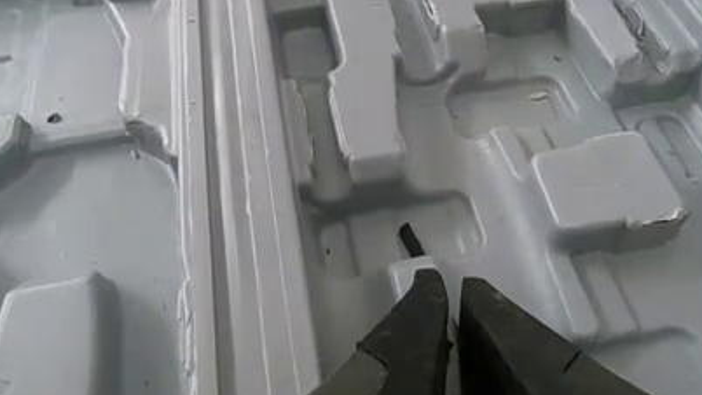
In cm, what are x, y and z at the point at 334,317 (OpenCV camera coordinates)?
(-0.3, 2.4, 11.5)

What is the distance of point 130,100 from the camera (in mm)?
141

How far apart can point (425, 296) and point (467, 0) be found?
0.091 m

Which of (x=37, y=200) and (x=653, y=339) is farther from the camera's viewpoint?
(x=37, y=200)

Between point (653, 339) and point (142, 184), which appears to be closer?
point (653, 339)

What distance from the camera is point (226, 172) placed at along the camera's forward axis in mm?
120

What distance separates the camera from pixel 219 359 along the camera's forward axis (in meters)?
0.101

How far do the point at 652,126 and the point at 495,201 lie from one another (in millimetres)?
49

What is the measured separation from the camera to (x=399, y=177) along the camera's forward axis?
0.126 metres

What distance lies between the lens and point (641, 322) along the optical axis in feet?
0.366

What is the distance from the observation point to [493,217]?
0.406 feet

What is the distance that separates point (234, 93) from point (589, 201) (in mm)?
81

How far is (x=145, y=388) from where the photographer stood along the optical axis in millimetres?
114

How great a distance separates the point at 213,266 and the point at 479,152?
0.216 feet

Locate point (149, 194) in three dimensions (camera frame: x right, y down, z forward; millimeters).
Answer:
(-48, -1, 139)

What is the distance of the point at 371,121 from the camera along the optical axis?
129 millimetres

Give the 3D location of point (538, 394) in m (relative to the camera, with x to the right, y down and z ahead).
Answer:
(0.021, 0.022, 0.062)

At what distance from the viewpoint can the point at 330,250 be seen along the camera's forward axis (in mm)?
125

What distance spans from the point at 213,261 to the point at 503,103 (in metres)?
0.082
